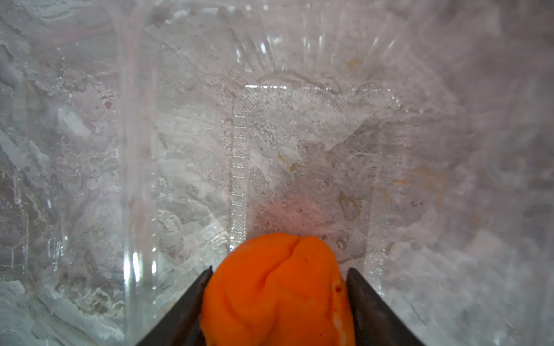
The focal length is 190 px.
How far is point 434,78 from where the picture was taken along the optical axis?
102 mm

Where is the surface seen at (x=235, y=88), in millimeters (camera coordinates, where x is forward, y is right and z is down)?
(119, -25, -46)

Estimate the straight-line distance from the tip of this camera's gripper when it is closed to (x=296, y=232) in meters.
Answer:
0.03

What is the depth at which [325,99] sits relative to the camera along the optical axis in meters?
0.11

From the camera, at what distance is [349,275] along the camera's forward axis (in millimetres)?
88

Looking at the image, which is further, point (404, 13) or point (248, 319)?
point (404, 13)

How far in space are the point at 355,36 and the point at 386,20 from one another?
17mm

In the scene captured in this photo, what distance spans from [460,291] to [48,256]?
0.29m

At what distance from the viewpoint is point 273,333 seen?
64mm

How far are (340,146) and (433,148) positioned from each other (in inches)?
1.92

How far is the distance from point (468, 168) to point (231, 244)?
14.3 centimetres

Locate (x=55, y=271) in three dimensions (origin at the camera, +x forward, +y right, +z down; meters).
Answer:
(0.156, -0.179, 0.077)

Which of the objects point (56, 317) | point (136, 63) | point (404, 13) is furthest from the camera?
point (56, 317)

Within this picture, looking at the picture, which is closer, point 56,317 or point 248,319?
point 248,319

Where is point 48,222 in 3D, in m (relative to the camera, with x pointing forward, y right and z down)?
(0.152, -0.179, 0.039)

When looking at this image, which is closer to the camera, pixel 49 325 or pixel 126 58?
pixel 126 58

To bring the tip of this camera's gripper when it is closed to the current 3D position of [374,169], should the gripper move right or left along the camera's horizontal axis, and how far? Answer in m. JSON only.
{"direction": "right", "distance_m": 0.055}

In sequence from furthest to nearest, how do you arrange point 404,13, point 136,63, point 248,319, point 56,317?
point 56,317
point 136,63
point 404,13
point 248,319

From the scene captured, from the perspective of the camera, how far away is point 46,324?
0.535 ft

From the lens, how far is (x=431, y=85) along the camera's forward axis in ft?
0.34

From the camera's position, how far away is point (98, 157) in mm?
140

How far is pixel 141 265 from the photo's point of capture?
143 millimetres

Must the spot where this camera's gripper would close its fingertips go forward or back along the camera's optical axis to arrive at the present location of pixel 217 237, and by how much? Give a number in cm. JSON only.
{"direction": "forward", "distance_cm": 3.5}

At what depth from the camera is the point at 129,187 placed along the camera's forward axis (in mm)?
138

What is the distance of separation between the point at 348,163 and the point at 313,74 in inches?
2.03

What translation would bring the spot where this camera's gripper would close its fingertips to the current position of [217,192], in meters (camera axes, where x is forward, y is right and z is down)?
(0.032, -0.039, -0.037)

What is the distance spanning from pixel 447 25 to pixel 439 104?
3.7 centimetres
